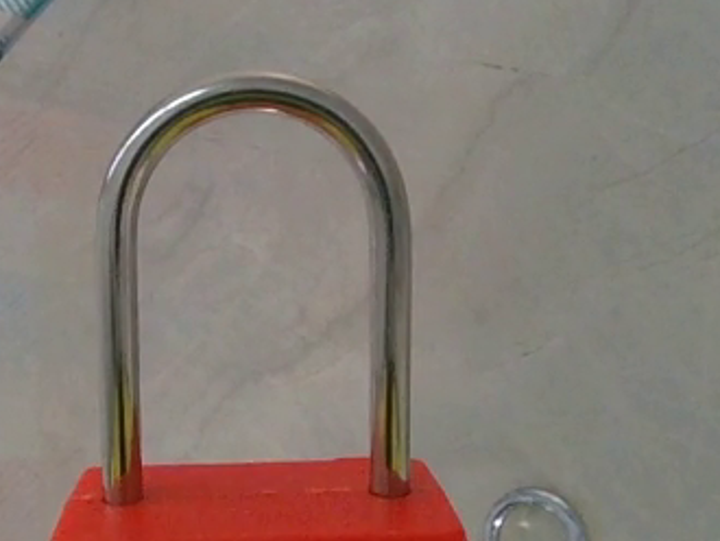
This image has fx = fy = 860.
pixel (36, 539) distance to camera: 0.587 meters
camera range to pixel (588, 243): 0.315 meters
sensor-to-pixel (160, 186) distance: 0.523 meters
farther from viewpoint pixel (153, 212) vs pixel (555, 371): pixel (153, 212)
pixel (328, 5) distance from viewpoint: 0.431 meters
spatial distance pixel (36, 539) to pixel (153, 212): 0.260 meters
